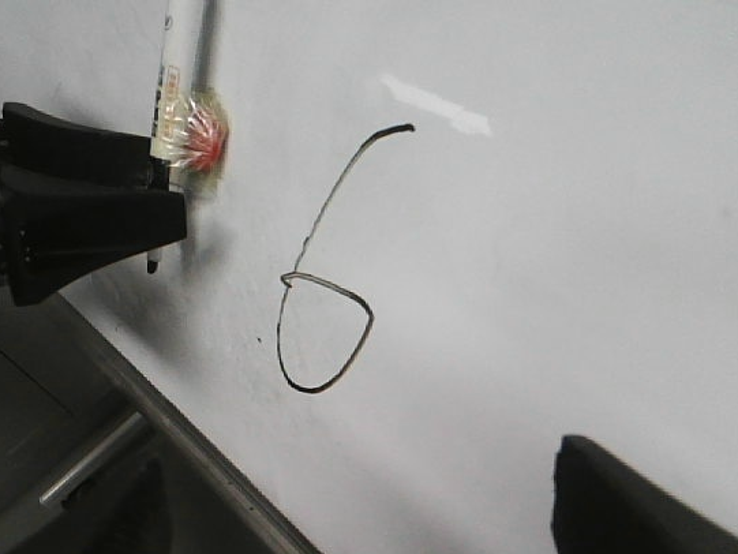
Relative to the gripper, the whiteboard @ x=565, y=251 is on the right.
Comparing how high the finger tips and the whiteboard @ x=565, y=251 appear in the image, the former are lower.
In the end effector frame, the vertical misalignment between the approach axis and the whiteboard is 14 mm up.
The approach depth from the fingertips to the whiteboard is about 107 mm.
